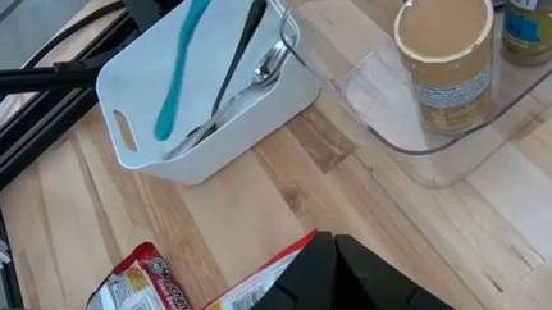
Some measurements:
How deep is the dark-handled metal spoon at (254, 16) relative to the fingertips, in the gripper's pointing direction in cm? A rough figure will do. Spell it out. thirty-six centimetres
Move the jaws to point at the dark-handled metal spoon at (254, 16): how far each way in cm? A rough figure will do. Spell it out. left: five centimetres and up: six centimetres
